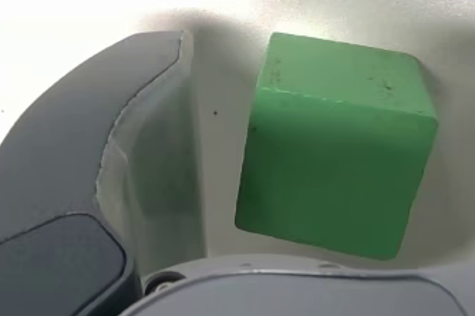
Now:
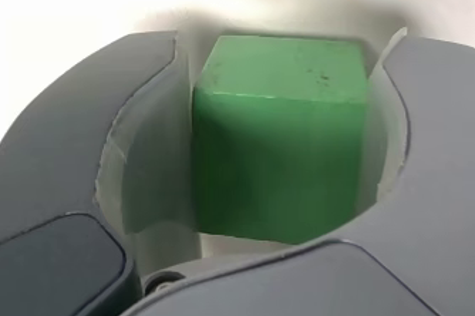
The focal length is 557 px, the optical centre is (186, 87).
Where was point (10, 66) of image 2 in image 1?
[25, 78]
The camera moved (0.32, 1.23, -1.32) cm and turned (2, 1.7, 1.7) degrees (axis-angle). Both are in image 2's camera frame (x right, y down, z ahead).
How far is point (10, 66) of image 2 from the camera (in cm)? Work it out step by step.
Match in image 1: (25, 78)
Lens distortion: small
With the camera's turn undone = (25, 78) rotated by (-2, -1.7, -1.7) degrees = (7, 103)
Disparity in y = 103 - 66 = 37 px
Pixels from centre = 103 - 87 = 16 px
Depth = (focal length · move down - pixels from centre · move ahead) / disparity = (557 · 1.23 - 16 · (-1.32)) / 37 = (685.11 - (-21.12)) / 37 = 706.23 / 37 = 19.1 cm
